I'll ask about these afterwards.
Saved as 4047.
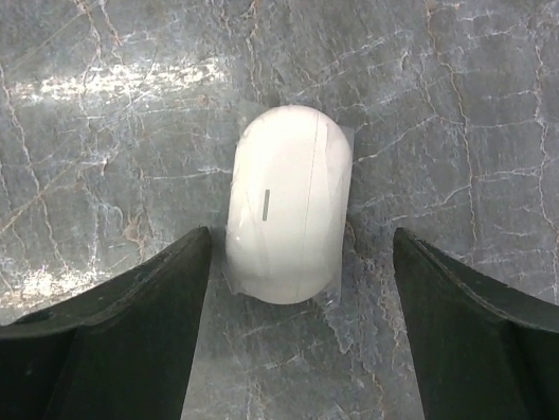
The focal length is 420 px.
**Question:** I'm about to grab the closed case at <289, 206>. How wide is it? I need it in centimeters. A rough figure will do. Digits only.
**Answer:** 4

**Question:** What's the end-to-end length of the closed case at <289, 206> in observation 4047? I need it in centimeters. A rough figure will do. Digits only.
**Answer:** 7

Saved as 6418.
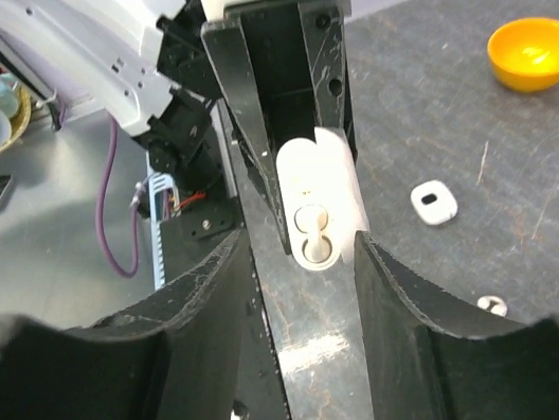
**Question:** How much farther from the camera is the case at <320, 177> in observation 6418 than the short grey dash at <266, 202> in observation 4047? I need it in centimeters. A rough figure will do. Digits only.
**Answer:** 7

